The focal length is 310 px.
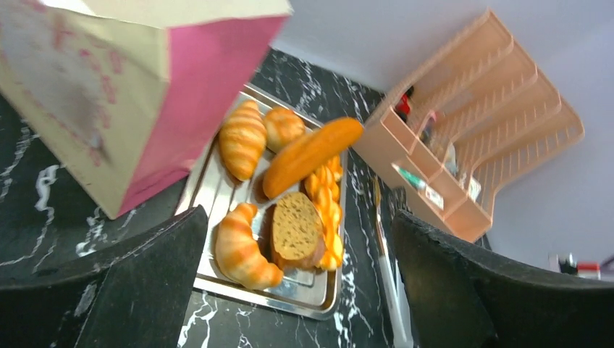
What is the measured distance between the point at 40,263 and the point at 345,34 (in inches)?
24.80

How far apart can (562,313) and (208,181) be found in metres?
0.417

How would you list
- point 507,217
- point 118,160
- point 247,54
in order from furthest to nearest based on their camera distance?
point 507,217 > point 118,160 > point 247,54

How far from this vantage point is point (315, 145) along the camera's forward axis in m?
0.467

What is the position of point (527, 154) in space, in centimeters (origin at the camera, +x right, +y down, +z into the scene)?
(53.2, -5.2, 72.8)

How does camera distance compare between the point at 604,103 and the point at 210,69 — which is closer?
the point at 210,69

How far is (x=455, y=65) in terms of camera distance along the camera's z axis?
2.383 ft

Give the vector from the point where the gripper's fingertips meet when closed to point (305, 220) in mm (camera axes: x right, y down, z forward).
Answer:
(7, 43, 292)

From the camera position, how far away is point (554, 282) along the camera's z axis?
0.061 m

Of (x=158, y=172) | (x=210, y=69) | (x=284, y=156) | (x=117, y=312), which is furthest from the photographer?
(x=284, y=156)

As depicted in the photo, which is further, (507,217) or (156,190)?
(507,217)

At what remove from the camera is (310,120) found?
0.592 metres

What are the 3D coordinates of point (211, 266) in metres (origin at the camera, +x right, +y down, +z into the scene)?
(-0.111, 0.110, 0.385)

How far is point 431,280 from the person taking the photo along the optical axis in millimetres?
100

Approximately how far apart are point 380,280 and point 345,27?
499mm

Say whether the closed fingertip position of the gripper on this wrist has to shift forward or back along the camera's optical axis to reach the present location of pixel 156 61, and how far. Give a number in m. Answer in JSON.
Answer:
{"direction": "forward", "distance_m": 0.021}

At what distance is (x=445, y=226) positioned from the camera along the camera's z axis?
2.111 feet

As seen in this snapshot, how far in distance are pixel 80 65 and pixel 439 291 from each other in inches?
10.77

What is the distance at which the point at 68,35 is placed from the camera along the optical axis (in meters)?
0.218

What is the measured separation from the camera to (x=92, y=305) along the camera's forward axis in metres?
0.069

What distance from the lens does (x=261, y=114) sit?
52.9 centimetres

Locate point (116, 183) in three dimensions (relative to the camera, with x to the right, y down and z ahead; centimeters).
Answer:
(-17.6, 0.6, 29.5)

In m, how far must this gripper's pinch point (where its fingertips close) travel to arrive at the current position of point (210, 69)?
0.128

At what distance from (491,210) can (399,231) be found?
2.187 ft

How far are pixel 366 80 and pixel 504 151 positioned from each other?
15.47 inches

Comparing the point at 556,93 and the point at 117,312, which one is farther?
the point at 556,93

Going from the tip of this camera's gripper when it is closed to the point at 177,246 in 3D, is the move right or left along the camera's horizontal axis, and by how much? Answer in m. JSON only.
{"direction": "left", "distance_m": 0.044}
